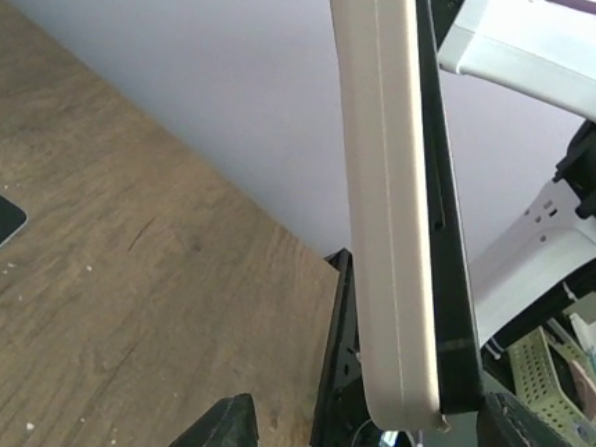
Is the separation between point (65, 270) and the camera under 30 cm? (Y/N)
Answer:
N.
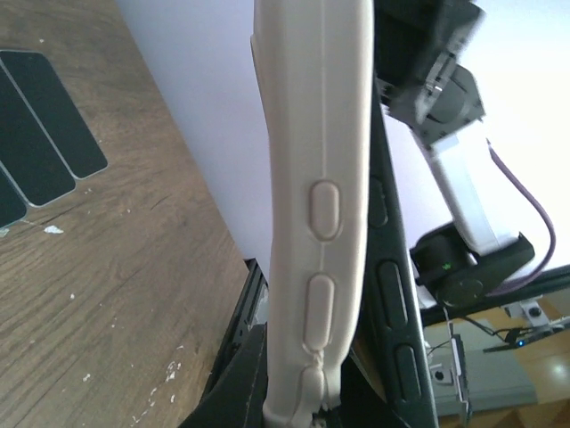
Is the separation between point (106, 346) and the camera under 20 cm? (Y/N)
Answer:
N.
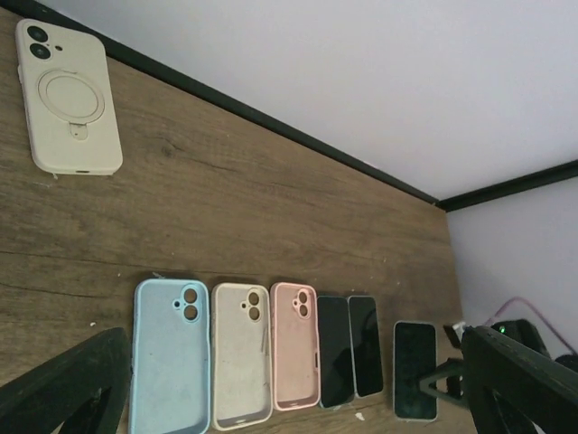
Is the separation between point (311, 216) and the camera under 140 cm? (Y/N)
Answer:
Y.
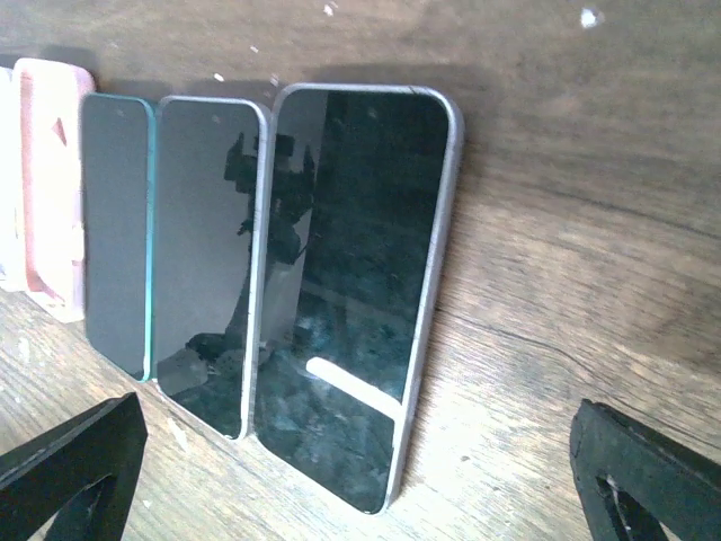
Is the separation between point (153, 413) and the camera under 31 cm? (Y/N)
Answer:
Y.
